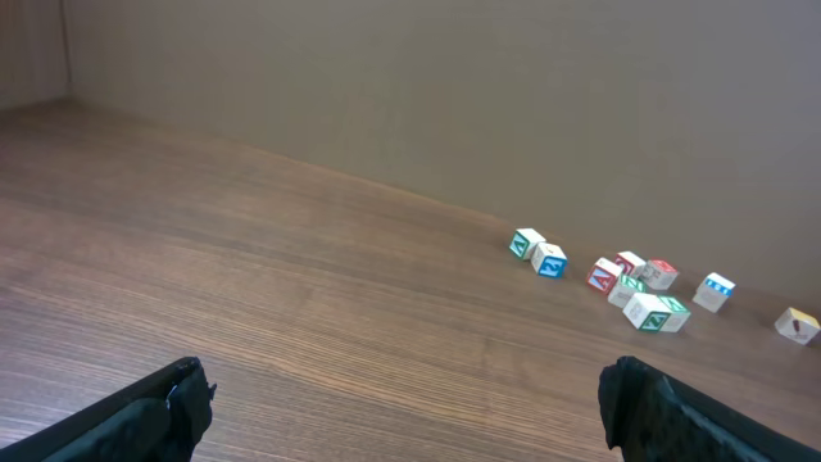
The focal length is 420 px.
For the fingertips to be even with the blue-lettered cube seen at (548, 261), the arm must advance 14.6 in.
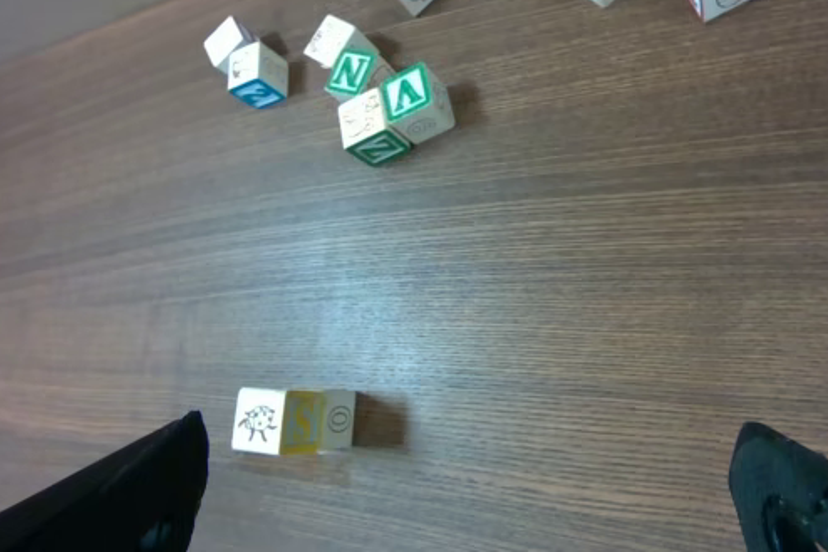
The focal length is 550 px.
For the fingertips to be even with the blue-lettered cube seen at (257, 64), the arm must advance 12.6 in.
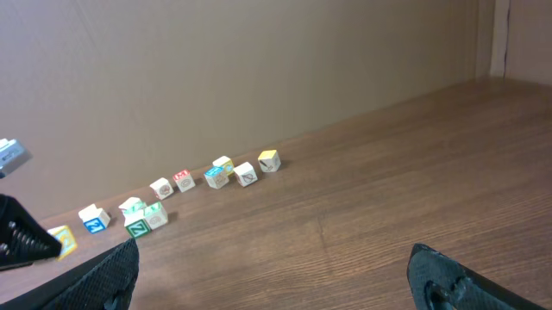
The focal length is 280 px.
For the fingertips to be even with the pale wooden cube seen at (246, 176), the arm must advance 14.7 in.
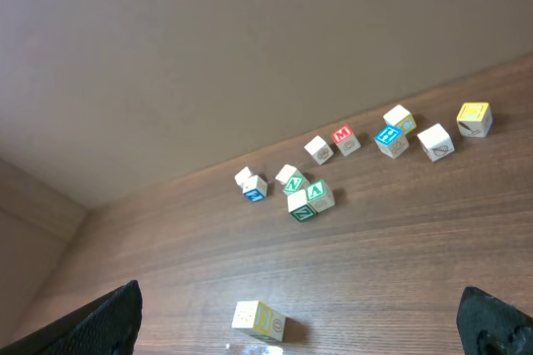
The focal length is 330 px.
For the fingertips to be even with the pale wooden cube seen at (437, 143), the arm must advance 12.6 in.
